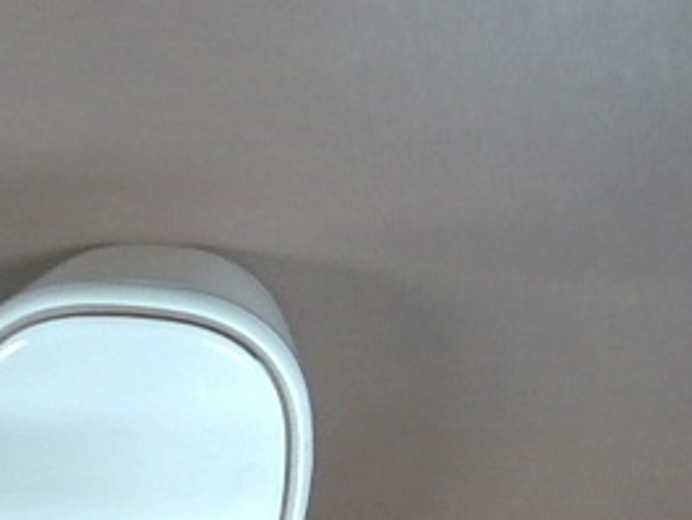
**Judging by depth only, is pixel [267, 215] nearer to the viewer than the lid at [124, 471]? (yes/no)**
No

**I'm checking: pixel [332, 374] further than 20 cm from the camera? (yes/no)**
Yes

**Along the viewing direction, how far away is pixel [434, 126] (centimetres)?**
Close to 47.1 cm.

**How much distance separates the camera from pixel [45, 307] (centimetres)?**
I'd estimate 34.6 cm.

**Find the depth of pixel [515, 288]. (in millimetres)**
The camera is 488 mm from pixel [515, 288].

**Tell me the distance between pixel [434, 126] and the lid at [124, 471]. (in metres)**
That's roughly 0.217 m.

